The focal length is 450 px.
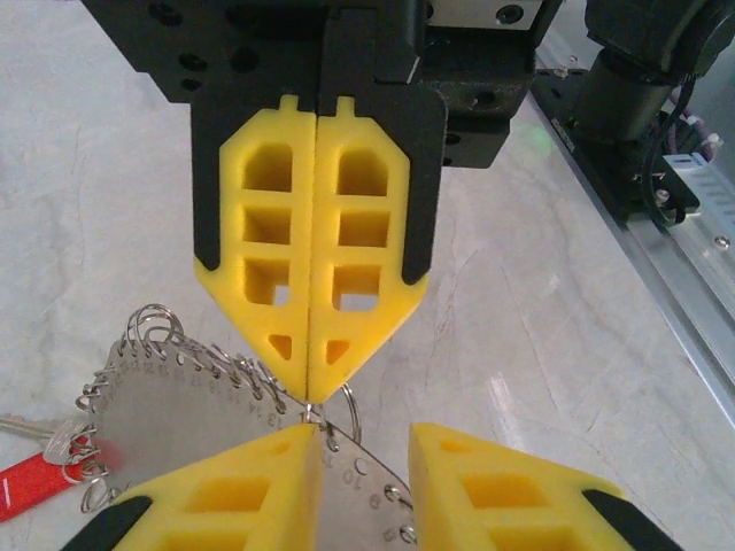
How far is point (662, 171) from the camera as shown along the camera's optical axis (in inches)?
13.95

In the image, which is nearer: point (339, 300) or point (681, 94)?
point (339, 300)

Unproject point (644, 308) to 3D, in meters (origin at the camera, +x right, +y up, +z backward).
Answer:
(0.181, -0.020, -0.286)

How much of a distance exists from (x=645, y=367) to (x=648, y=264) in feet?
0.280

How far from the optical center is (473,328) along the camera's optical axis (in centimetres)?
26.8

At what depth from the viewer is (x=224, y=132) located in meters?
0.091

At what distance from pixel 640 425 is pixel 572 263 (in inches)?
4.36

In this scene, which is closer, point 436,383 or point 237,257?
point 237,257

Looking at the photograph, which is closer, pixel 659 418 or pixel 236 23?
pixel 236 23

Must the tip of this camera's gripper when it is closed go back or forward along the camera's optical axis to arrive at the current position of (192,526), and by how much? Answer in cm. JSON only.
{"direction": "back", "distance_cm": 3.5}

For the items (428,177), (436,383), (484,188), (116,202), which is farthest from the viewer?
(484,188)

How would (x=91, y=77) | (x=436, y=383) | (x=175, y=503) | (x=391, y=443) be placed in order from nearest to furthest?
(x=175, y=503) → (x=391, y=443) → (x=436, y=383) → (x=91, y=77)

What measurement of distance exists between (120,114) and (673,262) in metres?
0.440

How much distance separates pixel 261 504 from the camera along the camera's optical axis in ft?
0.226

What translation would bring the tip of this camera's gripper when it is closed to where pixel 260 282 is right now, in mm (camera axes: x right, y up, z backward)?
(-23, 34, -9)

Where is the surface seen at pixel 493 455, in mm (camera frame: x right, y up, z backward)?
(22, -30, -75)

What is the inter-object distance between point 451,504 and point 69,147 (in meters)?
0.389

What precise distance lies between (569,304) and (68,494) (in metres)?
0.287

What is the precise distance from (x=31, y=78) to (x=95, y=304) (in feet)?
0.881

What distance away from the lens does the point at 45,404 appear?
22.3 centimetres

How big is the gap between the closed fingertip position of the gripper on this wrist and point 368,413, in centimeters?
14.4

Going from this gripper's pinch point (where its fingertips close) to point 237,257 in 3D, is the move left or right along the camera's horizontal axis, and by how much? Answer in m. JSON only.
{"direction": "left", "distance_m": 0.027}

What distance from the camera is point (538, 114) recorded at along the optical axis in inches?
16.19

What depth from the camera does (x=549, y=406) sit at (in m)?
0.241

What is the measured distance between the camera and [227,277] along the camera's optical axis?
3.73 inches

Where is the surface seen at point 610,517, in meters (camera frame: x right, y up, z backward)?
(0.032, -0.031, -0.057)

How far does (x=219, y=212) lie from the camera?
0.304 feet
